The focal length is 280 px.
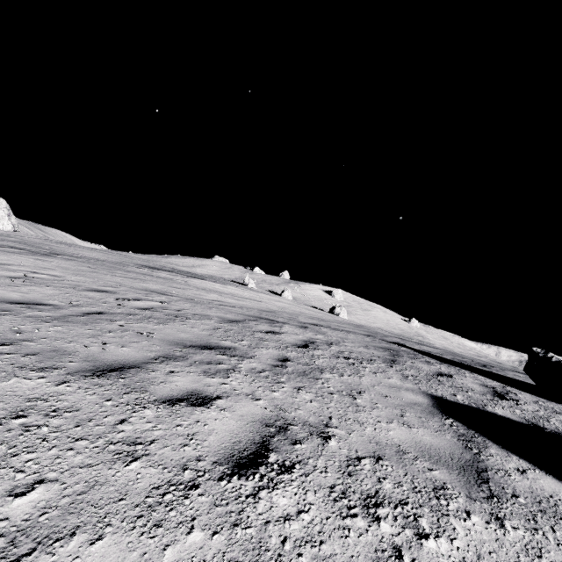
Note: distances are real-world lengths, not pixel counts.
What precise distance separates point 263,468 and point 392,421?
2041mm

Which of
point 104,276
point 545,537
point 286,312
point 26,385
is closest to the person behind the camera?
point 545,537

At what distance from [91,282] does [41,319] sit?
4.75 metres

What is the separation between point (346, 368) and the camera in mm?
5438

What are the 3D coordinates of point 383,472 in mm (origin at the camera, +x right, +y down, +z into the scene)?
(912, 1711, 2506)

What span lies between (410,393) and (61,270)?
455 inches

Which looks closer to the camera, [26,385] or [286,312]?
[26,385]

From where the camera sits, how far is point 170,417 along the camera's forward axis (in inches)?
106

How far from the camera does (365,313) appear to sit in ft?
230

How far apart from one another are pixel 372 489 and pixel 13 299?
7.42 meters

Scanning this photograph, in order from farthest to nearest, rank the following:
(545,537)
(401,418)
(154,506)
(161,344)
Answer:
(161,344) > (401,418) > (545,537) > (154,506)

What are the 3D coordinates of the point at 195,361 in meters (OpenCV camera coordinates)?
(-1.29, 1.21, 4.23)

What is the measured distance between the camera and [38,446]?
209 cm

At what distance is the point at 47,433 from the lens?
223cm

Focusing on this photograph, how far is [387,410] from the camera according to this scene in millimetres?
3863

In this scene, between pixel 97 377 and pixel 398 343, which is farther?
pixel 398 343

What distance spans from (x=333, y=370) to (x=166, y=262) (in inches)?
2953

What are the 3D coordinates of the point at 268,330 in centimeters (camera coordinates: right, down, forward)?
(-33, 129, 732)

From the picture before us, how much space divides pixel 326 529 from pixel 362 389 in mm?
2786

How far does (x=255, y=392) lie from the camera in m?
3.59

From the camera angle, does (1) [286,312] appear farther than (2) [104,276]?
Yes

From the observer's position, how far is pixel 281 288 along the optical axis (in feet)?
232

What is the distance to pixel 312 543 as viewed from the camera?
176 centimetres
